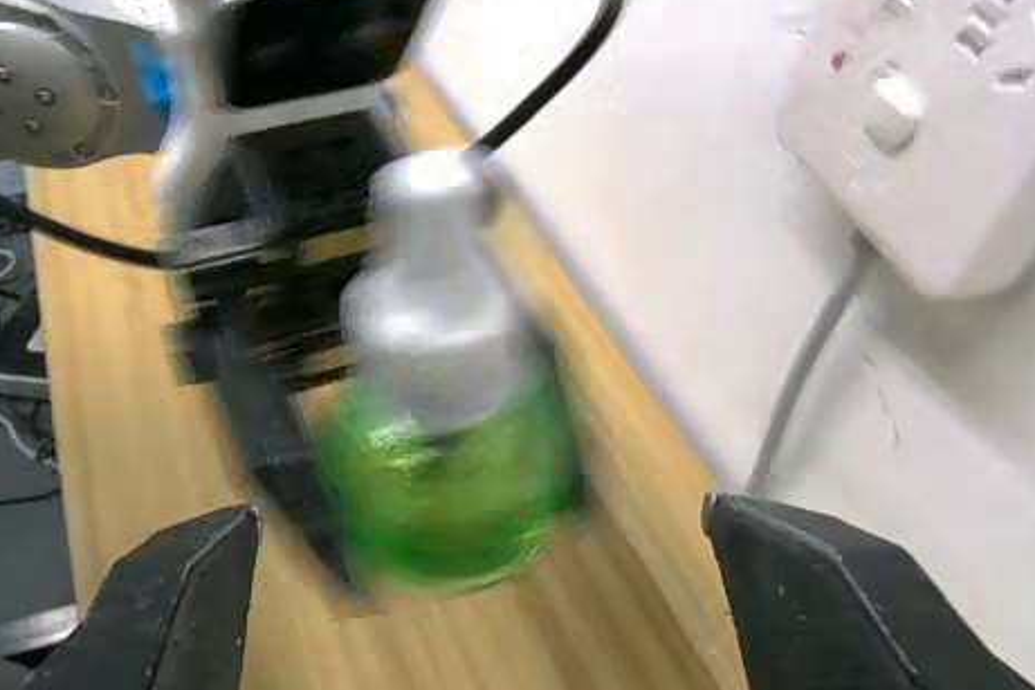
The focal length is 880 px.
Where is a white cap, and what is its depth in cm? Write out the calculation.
Pixel: (438, 324)
Opposite edges: (388, 167), (466, 425)
Span in the image = sqrt((466 - 388)^2 + (425 - 167)^2) = 270 px
Physical span ≈ 4.6 cm
Depth = focal length * physical span / span in the image = 880 * 4.6 / 270 = 15.0 cm
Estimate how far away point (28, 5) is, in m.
0.24
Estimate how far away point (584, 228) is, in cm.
51.2
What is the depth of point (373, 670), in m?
0.35
